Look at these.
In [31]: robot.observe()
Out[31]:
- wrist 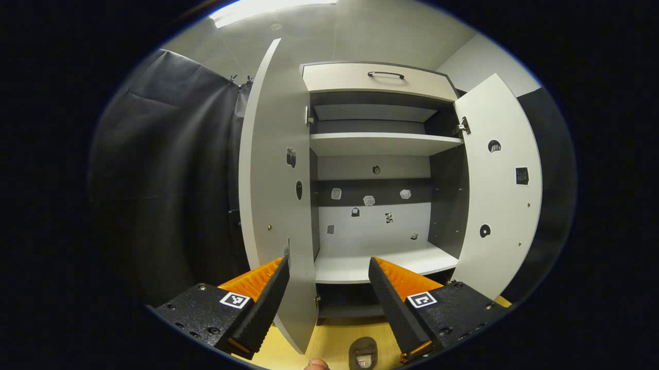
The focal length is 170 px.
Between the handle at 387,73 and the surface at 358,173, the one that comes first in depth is the handle at 387,73.
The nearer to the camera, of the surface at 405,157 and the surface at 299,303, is the surface at 299,303.
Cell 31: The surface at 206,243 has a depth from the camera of 51 centimetres.
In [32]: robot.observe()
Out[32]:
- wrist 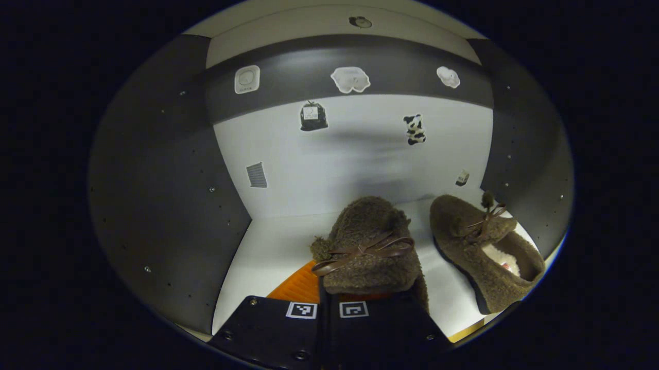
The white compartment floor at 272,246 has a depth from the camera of 23 centimetres.
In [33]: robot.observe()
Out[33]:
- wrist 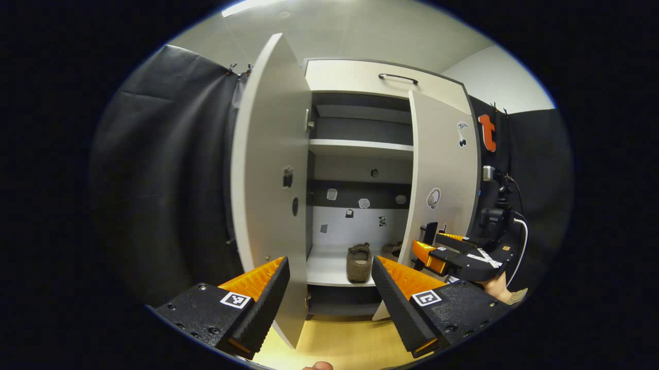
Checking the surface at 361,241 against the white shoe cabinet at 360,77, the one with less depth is the white shoe cabinet at 360,77.
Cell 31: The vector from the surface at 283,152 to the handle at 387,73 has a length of 43 centimetres.
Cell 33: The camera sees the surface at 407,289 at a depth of 8 centimetres.
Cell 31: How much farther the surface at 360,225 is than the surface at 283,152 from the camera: 44 centimetres.
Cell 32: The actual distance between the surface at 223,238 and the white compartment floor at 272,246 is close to 8 centimetres.
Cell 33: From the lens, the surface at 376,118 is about 59 centimetres away.
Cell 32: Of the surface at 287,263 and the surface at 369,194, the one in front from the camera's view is the surface at 287,263.
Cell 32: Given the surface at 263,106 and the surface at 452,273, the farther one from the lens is the surface at 263,106.
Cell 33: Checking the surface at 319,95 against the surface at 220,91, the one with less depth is the surface at 319,95.
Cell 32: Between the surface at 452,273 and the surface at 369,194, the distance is 19 centimetres.
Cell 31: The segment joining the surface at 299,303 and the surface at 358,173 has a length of 57 centimetres.
